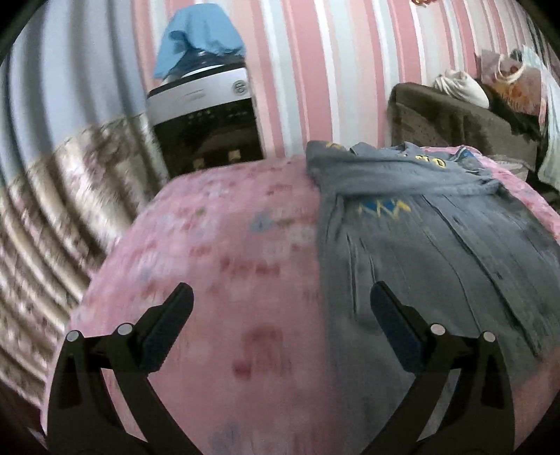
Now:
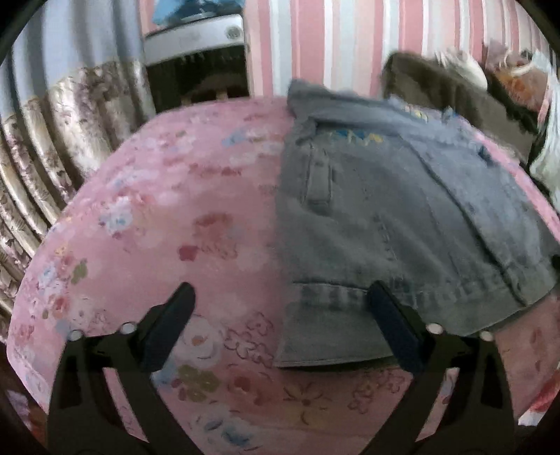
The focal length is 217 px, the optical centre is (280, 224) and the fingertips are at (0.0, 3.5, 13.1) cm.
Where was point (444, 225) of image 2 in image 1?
[476, 303]
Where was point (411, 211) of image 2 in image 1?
[448, 300]
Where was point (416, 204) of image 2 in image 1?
[452, 288]
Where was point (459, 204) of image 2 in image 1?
[488, 272]
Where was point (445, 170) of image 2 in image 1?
[472, 232]
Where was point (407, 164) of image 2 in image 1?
[438, 238]
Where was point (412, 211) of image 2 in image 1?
[450, 299]
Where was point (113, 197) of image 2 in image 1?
[143, 291]
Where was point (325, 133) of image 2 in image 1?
[354, 210]
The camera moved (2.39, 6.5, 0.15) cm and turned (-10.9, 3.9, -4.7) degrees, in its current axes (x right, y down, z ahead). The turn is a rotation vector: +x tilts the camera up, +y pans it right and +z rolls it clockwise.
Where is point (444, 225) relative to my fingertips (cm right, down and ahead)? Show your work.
Same point in image 1: (476, 303)
Lens distortion: too large to triangulate
Depth by eye ≈ 16.1 cm
Right of the camera ≈ 15.5 cm
Down from the camera ≈ 0.1 cm
From the fingertips = (right, down, depth) - fingertips = (15.5, 0.1, 16.1) - (0.0, 3.5, 13.1) = (15.5, -3.4, 3.0) cm
Is that point where the fingertips would close? no
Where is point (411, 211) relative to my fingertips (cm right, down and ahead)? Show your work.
Same point in image 1: (448, 300)
Lens distortion: too large to triangulate
Depth by eye ≈ 17.2 cm
Right of the camera ≈ 12.0 cm
Down from the camera ≈ -1.2 cm
From the fingertips = (right, down, depth) - fingertips = (12.0, -1.2, 17.2) - (0.0, 3.5, 13.1) = (12.0, -4.7, 4.1) cm
Is that point where the fingertips would close? no
